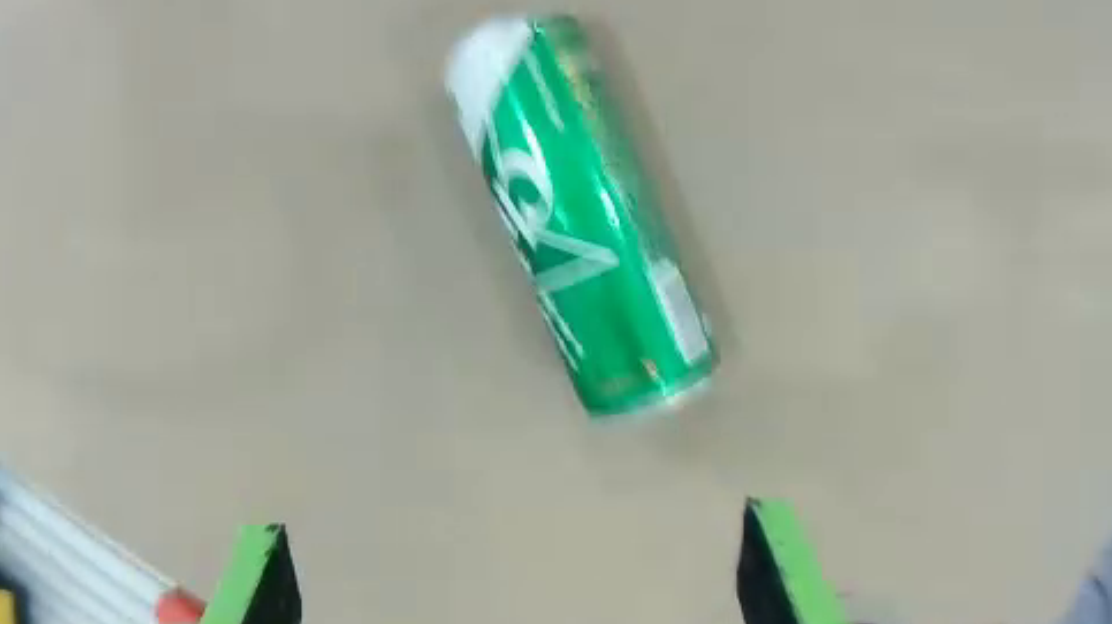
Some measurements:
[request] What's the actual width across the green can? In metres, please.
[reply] Approximately 0.049m.
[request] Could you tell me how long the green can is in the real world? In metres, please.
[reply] Approximately 0.138m.
